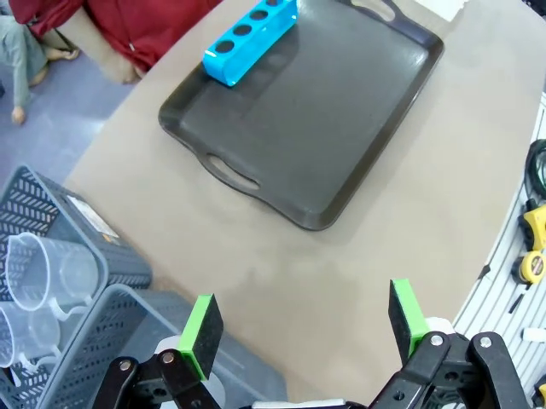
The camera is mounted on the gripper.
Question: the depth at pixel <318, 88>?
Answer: around 16.6 in

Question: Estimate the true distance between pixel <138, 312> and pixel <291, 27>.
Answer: around 18.9 in

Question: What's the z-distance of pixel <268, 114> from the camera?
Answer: around 16.5 in

